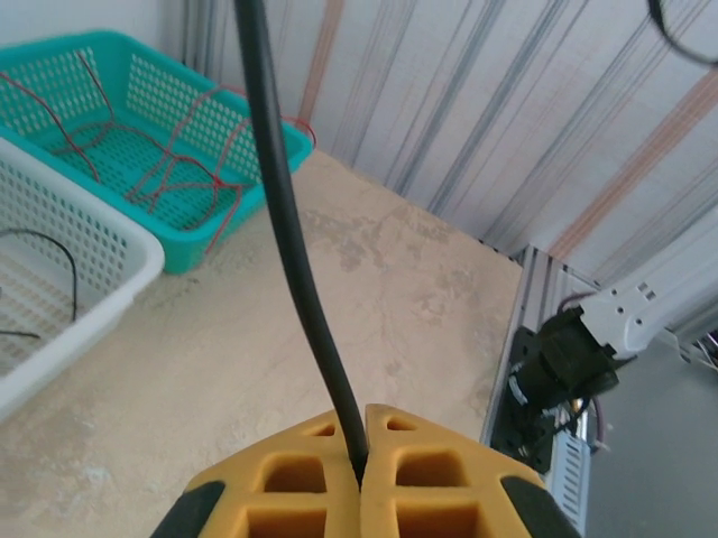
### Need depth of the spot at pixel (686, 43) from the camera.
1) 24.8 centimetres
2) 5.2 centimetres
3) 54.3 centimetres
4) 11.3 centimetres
3

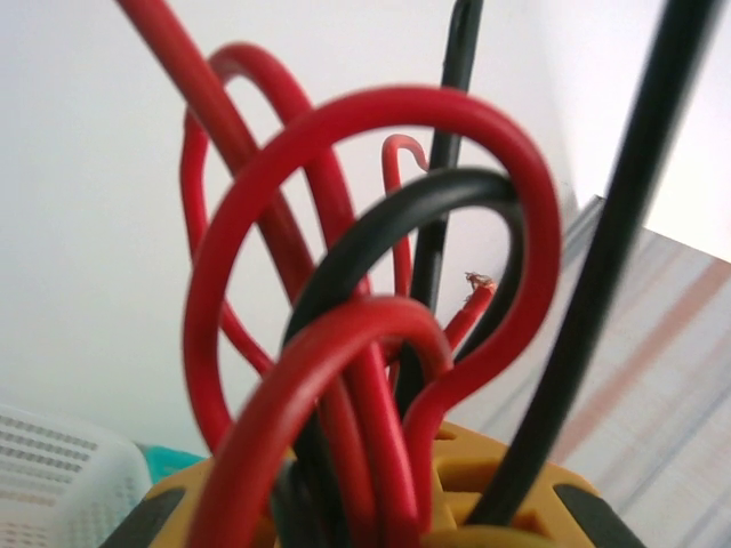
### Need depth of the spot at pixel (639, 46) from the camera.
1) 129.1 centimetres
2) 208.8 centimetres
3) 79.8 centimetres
3

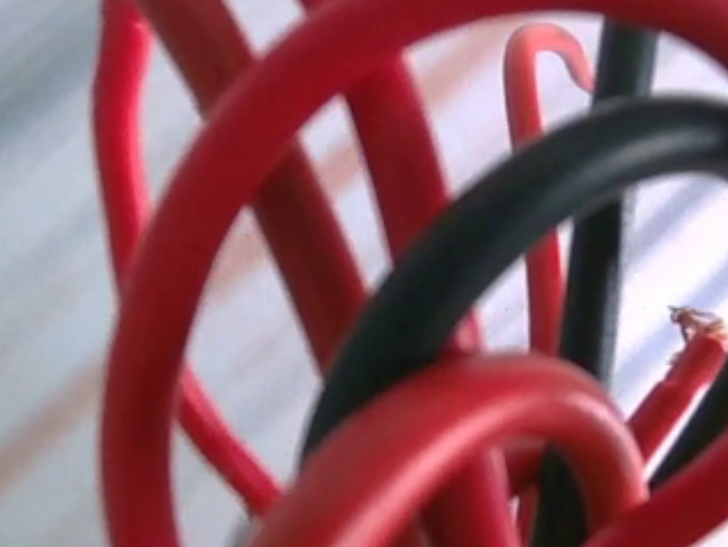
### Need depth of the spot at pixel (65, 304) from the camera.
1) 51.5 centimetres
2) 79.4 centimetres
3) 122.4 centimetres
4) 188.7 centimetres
2

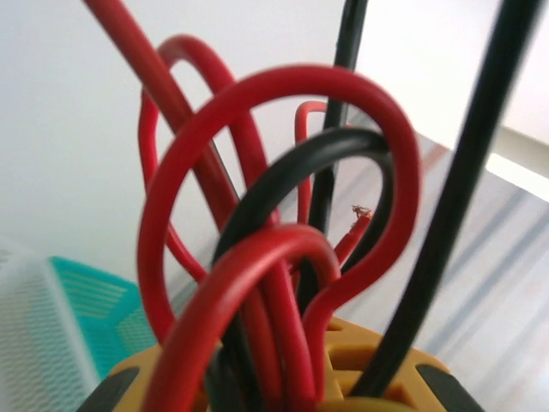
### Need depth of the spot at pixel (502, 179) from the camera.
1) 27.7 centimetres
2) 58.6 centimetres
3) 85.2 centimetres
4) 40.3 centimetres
3

